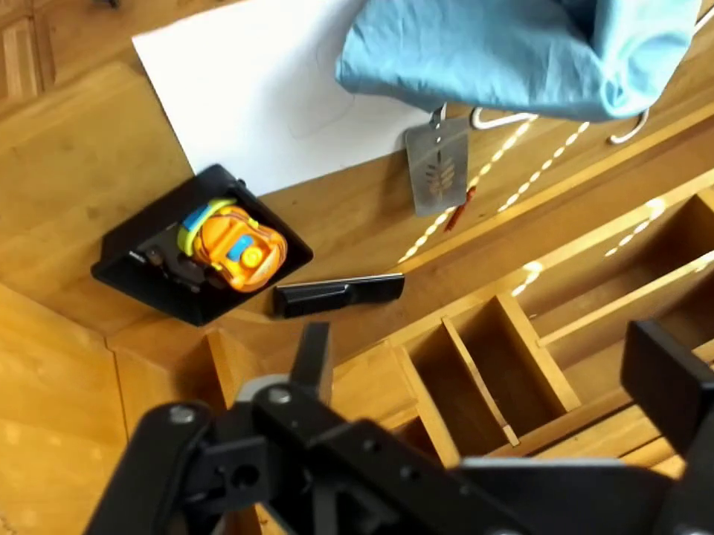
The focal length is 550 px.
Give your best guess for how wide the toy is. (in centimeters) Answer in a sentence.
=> To fit around the toy, the fingers should spread 6.4 cm.
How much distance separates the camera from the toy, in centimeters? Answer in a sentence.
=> Seen from the camera, the toy lies at a depth of 51.4 cm.
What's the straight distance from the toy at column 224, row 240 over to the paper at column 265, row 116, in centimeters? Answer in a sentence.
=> As the crow flies, the toy at column 224, row 240 to the paper at column 265, row 116 is 12.4 cm.
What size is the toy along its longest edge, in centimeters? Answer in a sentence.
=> Judging from the image, the toy is about 10.6 cm long.
